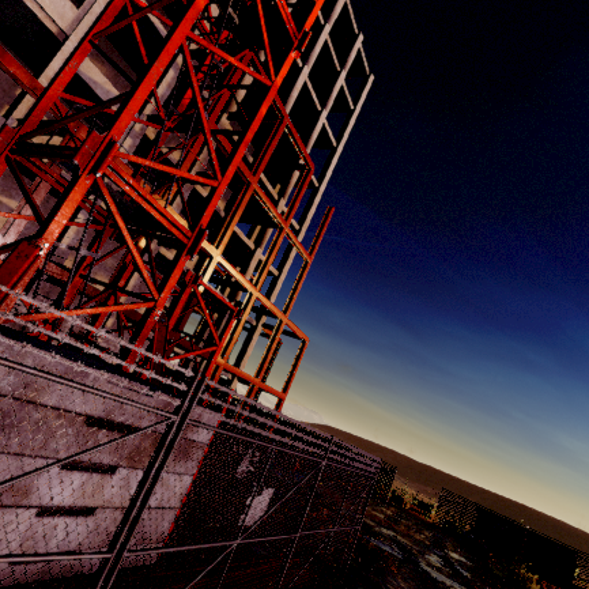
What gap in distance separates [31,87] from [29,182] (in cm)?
953

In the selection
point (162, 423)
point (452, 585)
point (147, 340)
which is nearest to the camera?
point (162, 423)

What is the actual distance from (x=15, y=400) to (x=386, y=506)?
32.9 meters

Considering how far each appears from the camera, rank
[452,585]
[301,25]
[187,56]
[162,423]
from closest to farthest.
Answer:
1. [162,423]
2. [187,56]
3. [301,25]
4. [452,585]

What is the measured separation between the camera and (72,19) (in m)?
15.2

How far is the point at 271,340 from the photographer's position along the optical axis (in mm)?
25809

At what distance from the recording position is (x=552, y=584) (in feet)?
96.5

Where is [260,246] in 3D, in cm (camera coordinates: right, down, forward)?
(-237, -325, 2883)

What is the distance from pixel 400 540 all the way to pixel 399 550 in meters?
2.61

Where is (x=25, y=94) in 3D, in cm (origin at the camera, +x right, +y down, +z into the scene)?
(-949, -703, 1448)

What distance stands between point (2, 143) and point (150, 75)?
2840 mm

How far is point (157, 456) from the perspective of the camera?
370 cm

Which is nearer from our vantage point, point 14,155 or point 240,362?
point 14,155

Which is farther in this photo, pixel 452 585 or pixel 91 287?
pixel 452 585

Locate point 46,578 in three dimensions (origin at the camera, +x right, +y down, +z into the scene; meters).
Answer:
(-2.85, 3.23, 5.06)

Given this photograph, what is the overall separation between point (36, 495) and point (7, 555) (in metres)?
2.11

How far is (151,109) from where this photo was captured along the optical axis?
18.9m

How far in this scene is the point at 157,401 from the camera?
591cm

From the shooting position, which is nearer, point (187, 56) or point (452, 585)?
point (187, 56)

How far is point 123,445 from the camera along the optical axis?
5571 mm

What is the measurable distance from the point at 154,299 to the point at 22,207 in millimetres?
7514

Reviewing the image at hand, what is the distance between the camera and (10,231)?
1154 cm

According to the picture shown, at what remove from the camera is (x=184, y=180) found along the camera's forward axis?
847 centimetres
